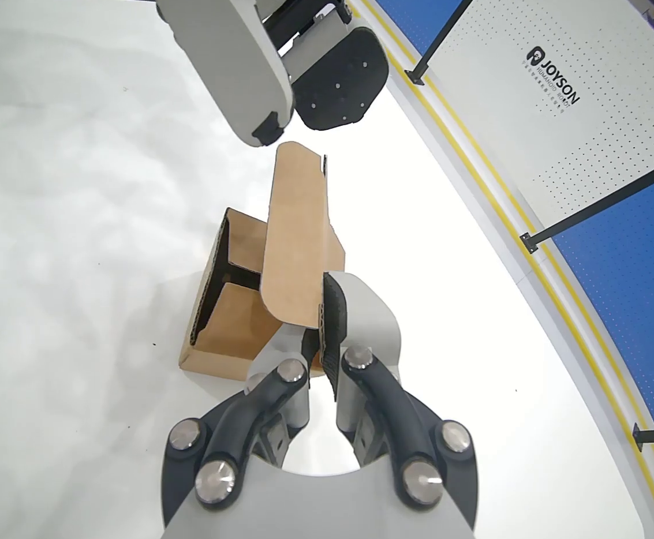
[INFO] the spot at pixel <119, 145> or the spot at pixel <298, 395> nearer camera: The spot at pixel <298, 395>.
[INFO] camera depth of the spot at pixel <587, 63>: 1337 mm.
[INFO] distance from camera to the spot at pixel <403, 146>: 442 mm.
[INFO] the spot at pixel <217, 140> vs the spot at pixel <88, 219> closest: The spot at pixel <88, 219>.
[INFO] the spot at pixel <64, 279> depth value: 191 mm.
